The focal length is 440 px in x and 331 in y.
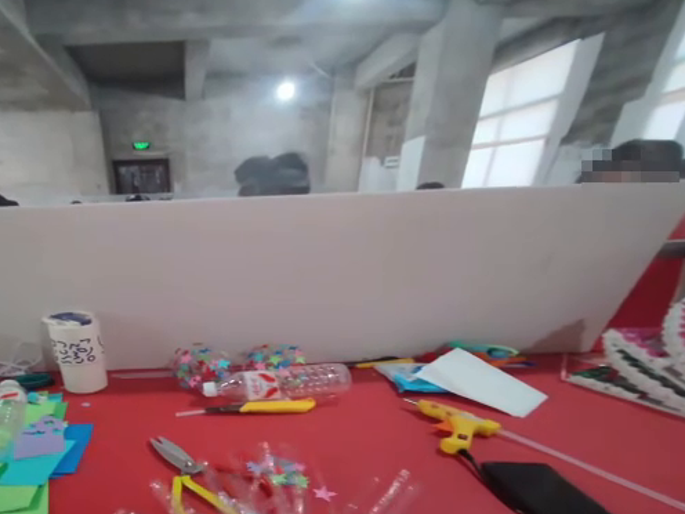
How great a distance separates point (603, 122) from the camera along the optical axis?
6198mm

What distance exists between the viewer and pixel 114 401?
1.986 feet

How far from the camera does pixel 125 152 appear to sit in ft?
26.975

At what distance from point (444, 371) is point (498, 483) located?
30.5cm

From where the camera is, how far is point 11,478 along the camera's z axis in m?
0.357

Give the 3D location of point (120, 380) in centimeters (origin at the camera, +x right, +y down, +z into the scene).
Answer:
(-38.5, 27.9, 68.8)

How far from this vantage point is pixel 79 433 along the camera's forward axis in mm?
481

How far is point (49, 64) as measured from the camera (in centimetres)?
504.9

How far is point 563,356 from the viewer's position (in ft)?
3.346

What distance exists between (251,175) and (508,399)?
3.191 ft

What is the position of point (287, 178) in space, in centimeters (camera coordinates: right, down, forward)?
(-16.5, -27.2, 135.3)

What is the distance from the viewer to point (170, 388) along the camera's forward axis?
681mm

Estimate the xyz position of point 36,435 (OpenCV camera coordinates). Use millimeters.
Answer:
(-402, 305, 454)

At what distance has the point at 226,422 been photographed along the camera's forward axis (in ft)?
1.878
